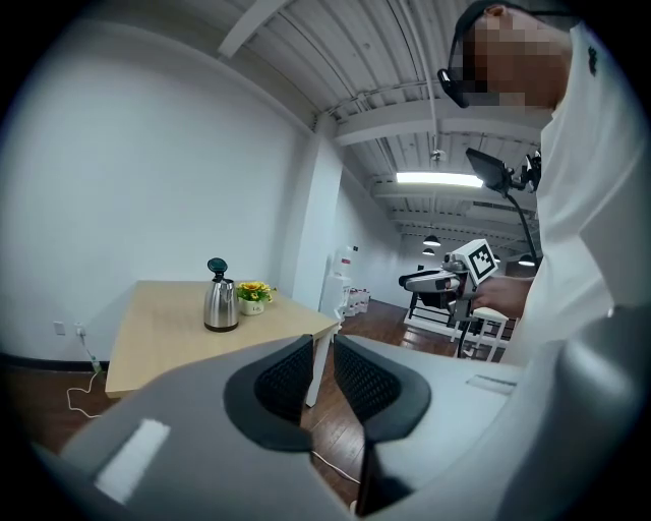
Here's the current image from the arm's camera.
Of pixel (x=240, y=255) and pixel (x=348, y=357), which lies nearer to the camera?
pixel (x=348, y=357)
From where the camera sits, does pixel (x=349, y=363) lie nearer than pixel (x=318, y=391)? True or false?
true
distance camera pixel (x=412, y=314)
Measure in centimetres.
291.1
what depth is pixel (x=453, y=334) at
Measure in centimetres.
219.5
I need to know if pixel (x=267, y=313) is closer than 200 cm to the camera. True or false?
true
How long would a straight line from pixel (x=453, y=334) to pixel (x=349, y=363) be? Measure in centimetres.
342.6
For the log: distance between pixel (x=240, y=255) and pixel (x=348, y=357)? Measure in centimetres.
146.2
